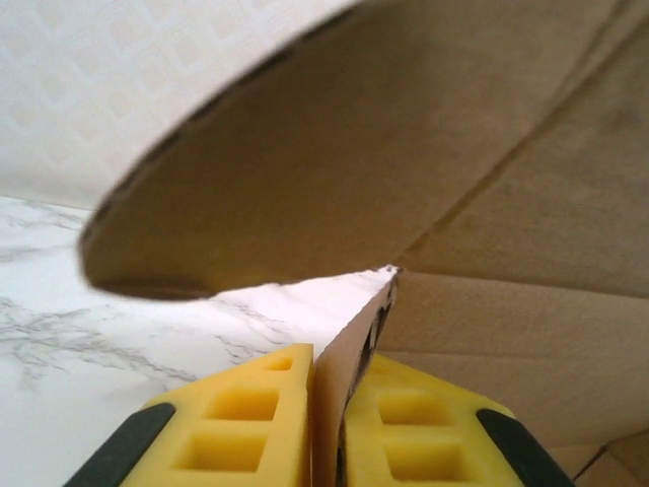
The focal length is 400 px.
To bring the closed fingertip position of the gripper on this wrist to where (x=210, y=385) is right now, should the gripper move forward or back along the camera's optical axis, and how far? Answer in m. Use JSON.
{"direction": "back", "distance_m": 0.024}

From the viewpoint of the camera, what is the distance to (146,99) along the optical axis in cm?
43.3

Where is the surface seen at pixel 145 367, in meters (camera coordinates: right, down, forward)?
(-0.130, 0.092, 0.288)

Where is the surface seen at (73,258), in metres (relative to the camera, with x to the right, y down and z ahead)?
(-0.237, 0.016, 0.373)

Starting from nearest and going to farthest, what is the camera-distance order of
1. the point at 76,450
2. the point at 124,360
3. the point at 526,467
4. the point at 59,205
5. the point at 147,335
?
the point at 526,467
the point at 76,450
the point at 124,360
the point at 147,335
the point at 59,205

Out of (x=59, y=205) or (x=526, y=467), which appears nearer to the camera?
(x=526, y=467)

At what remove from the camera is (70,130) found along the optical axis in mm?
439

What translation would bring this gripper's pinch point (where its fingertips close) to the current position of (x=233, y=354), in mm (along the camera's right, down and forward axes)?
(-74, 62, 227)

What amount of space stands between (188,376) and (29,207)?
0.961 ft

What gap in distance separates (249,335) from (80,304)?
0.462 ft

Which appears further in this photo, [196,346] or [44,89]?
[44,89]

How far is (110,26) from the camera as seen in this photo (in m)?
0.395

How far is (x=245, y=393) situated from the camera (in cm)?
7.0

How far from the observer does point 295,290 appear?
0.427 metres

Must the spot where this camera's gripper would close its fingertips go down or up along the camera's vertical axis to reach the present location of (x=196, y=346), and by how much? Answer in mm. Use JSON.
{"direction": "down", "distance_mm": 55}

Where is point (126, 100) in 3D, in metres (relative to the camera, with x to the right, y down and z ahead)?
(-0.216, -0.154, 0.431)

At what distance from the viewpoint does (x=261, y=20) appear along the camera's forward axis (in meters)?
0.409

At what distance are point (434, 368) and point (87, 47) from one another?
46.0cm

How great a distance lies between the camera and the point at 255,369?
7.6 centimetres

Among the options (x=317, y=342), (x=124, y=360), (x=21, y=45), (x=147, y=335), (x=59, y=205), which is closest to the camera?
(x=124, y=360)

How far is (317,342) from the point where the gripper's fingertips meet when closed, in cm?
27.5

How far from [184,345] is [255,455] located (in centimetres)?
28.3

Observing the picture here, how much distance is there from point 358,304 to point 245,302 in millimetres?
124

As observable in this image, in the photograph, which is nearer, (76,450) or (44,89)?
(76,450)

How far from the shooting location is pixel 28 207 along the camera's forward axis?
42.7 centimetres

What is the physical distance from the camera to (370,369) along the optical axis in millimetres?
78

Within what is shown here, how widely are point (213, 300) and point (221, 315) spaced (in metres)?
0.021
